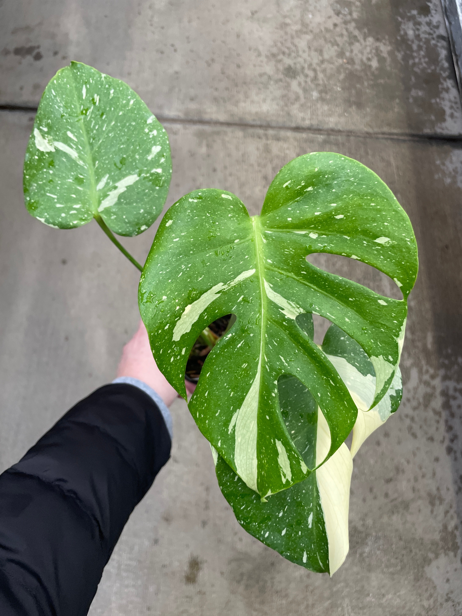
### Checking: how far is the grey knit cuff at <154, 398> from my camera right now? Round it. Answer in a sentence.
In this image, the depth of the grey knit cuff at <154, 398> is roughly 57 cm.

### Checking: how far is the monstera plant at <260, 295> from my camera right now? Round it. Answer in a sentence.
In this image, the depth of the monstera plant at <260, 295> is roughly 38 cm.

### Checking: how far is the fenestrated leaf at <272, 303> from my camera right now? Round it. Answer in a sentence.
In this image, the depth of the fenestrated leaf at <272, 303> is roughly 38 cm.

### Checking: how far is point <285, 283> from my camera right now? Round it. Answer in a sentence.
In this image, the depth of point <285, 283> is roughly 38 cm.

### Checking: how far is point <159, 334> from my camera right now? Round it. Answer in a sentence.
In this image, the depth of point <159, 334> is roughly 36 cm.

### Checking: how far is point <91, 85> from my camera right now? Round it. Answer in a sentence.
In this image, the depth of point <91, 85> is roughly 42 cm.

